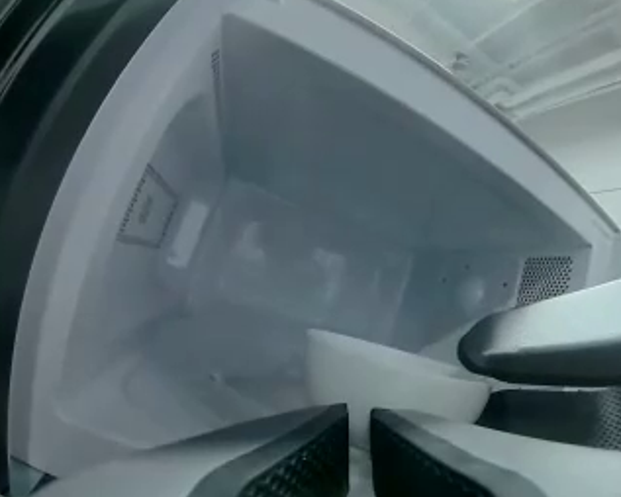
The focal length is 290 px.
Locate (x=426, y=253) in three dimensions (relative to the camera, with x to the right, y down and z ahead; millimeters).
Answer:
(157, 6, 382)

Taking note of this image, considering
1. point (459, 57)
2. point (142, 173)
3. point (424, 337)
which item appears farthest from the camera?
point (459, 57)

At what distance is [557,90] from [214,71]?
266.4cm

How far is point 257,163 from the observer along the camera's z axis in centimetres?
30.4

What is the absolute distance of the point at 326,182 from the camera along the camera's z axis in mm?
288

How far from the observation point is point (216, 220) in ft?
1.182

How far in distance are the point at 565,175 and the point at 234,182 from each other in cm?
33.2

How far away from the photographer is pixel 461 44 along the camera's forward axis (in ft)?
7.274

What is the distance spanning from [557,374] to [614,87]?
100.94 inches

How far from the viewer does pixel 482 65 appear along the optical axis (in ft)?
7.420

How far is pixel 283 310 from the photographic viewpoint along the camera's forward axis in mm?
389

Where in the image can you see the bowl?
(396, 370)

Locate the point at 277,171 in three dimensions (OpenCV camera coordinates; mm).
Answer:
(-36, -81, 311)

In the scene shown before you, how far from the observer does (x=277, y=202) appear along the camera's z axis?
1.241 feet

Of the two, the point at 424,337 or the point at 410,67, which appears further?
the point at 424,337

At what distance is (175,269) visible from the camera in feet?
1.059

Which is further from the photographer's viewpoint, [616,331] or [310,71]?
[310,71]
